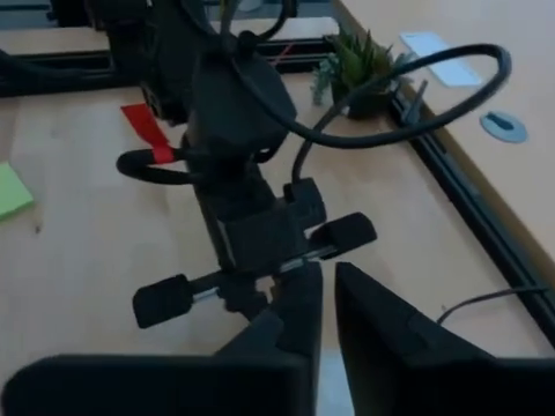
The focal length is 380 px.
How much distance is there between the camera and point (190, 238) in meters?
0.407

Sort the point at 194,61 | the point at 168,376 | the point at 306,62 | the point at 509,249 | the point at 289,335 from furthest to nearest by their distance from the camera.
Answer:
the point at 306,62 > the point at 509,249 > the point at 194,61 > the point at 289,335 > the point at 168,376

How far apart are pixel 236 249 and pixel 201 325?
14.5 centimetres

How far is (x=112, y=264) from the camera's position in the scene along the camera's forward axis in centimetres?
38.1

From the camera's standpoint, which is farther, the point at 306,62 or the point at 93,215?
the point at 306,62

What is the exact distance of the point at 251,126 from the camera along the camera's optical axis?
0.732 ft

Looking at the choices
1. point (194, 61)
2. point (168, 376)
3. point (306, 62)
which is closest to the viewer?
point (168, 376)

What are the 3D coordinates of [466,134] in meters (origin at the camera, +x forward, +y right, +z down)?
(0.563, 0.290, -0.113)

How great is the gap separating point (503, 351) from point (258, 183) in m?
0.294

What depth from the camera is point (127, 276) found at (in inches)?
14.69

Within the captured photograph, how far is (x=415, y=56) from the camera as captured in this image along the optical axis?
0.702 meters

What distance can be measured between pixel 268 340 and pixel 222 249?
0.664ft

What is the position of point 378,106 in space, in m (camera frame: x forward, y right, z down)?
(0.536, 0.147, -0.146)

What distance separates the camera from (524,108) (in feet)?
2.040

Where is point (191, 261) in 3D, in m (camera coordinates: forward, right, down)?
(0.389, -0.088, 0.056)

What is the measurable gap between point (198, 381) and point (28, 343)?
372 mm

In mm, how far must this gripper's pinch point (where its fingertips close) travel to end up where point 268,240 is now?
132

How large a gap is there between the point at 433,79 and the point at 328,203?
1.214ft

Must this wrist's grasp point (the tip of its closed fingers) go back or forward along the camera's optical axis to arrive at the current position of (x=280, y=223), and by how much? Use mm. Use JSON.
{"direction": "forward", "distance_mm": 130}

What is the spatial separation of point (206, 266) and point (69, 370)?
0.359 m

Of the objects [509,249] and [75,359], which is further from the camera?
[509,249]

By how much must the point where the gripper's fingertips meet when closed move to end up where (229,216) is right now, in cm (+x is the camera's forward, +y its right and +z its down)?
(13.7, -4.5, -1.3)

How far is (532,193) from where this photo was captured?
49.1 centimetres

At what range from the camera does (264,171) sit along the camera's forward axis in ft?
1.578

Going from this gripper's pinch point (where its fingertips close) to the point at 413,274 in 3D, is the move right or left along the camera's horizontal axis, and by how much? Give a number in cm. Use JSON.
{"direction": "right", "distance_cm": 13.3}

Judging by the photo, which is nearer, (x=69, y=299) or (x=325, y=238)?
(x=325, y=238)

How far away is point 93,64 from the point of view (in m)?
0.570
